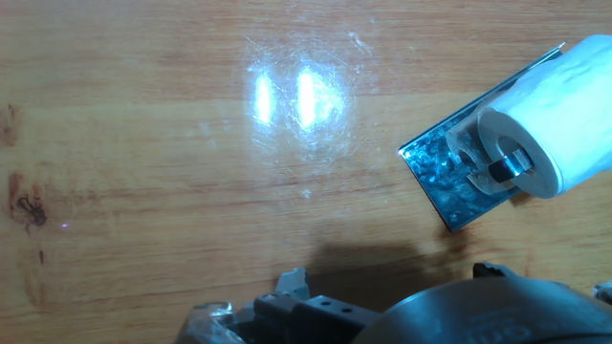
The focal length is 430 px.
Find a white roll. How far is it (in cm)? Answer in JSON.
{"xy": [549, 118], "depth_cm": 31.5}
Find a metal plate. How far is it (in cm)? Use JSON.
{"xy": [462, 204], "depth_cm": 41.8}
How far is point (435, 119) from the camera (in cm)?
42.3
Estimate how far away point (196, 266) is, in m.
0.428
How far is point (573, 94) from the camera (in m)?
0.316
